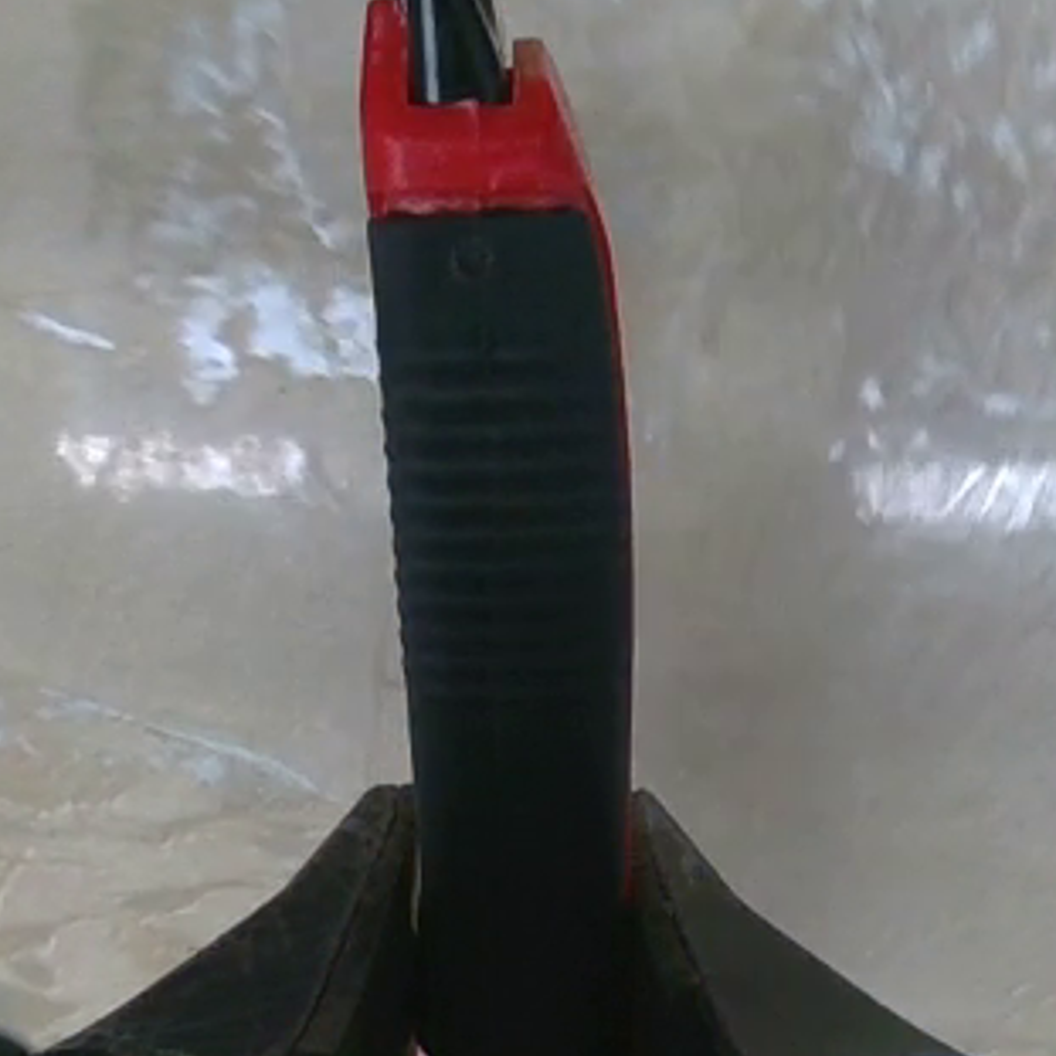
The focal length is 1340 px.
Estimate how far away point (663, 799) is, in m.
0.19
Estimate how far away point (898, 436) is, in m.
0.17
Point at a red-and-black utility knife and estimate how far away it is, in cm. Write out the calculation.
Location: (507, 432)
Edge pixels: (399, 600), (629, 585)
Apparent size = √((629 − 399)² + (600 − 585)²) = 230 px
Physical size ≈ 1.9 cm
Distance from the camera = focal length × physical size ÷ apparent size = 1340 × 1.9 ÷ 230 = 11.1 cm
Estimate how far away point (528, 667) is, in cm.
11.0
